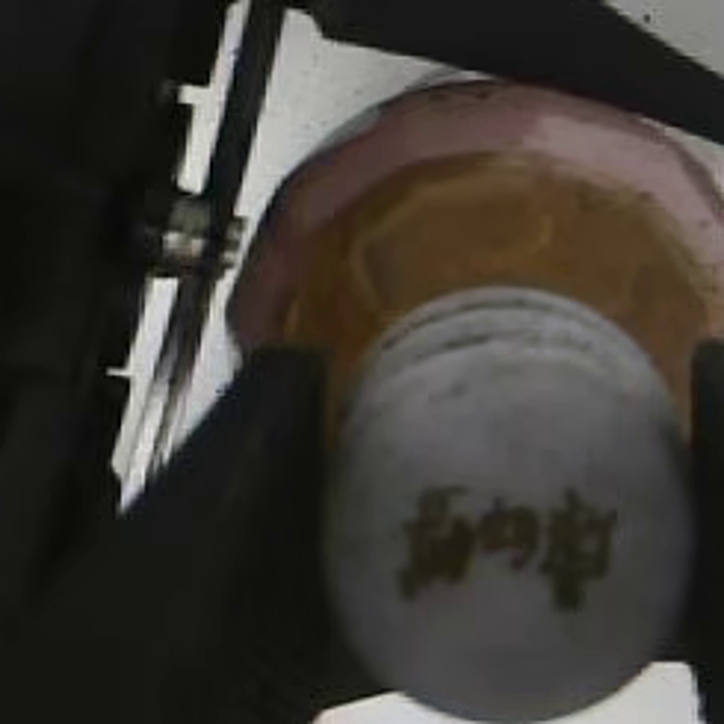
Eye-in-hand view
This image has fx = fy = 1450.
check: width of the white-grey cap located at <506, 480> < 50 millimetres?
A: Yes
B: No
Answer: A
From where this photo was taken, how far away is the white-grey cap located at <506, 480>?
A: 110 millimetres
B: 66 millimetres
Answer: A
